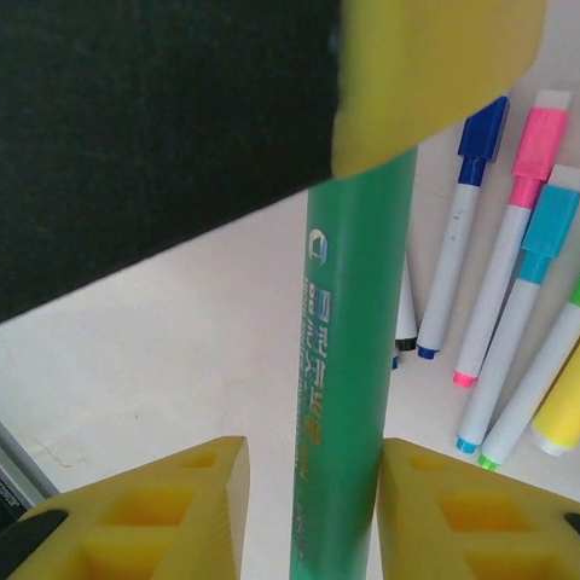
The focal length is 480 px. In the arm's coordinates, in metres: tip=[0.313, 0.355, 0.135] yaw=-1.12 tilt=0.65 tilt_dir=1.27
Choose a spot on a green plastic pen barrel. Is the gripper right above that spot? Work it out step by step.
Green plastic pen barrel: at (347, 351)
Where the gripper would land: (312, 459)
Error right in the image ≈ 0.014 m
Error up in the image ≈ 0.026 m
Image right, in the arm's axes = (cos(yaw), sin(yaw)) = (cos(-1.12), sin(-1.12)) = (0.436, -0.900)
Image up, in the arm's axes = (-sin(yaw), cos(yaw)) = (0.900, 0.436)
Move = error right * image right + error up * image up = 0.014 * (0.436, -0.900) + 0.026 * (0.900, 0.436) = (0.030, -0.001) m
New position = tip + move = (0.313, 0.355) + (0.030, -0.001) = (0.343, 0.354) m
Distance to move = sqrt(0.030^2 + (-0.001)^2) = 0.030 m
Lined up (within 0.02 m)? 0.030 >= 0.02, so no
